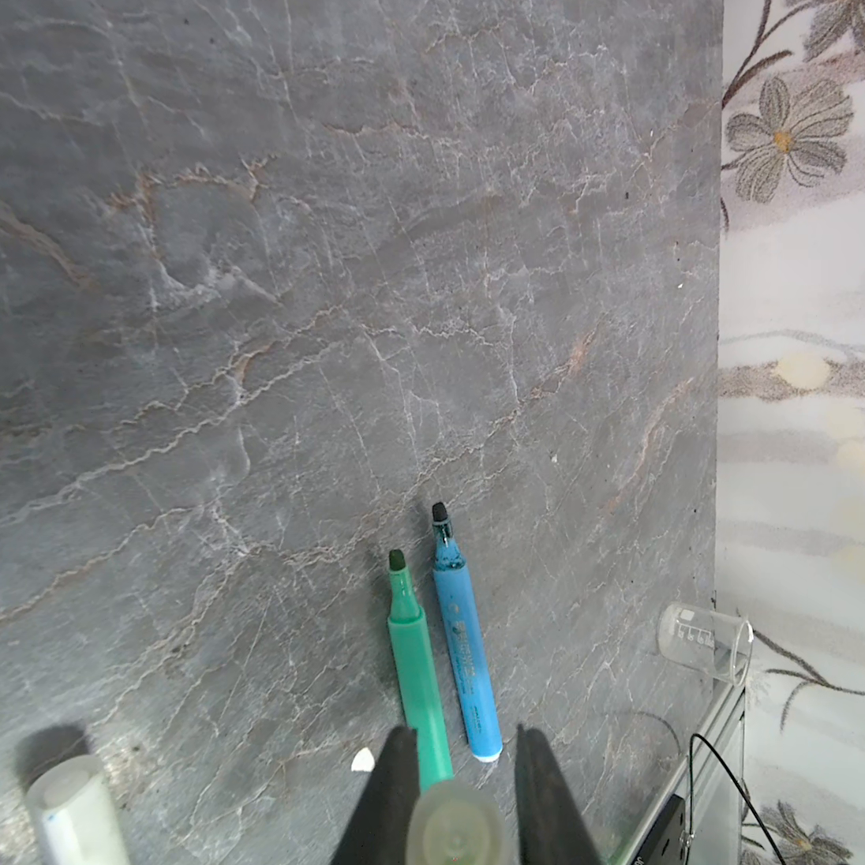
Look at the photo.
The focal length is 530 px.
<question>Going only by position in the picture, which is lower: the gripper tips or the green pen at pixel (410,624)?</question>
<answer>the gripper tips</answer>
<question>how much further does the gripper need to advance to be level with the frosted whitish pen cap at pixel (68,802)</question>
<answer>1.5 centimetres</answer>
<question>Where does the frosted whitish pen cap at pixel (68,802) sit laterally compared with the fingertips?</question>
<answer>left by 9.3 centimetres</answer>
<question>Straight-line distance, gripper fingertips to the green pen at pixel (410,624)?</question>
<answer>10.9 centimetres</answer>
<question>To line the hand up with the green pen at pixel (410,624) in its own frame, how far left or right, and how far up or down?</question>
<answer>left by 2.1 centimetres and down by 5.7 centimetres</answer>
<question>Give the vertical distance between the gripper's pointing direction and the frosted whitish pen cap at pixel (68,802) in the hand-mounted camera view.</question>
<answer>down by 3.6 centimetres</answer>
